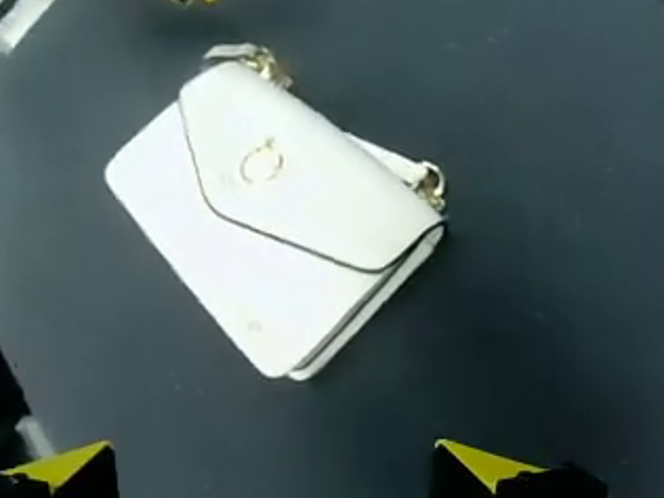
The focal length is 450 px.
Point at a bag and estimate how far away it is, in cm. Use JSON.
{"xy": [280, 227], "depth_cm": 24.7}
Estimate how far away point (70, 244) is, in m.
0.392
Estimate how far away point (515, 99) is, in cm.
26.4
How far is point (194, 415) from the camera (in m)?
0.310
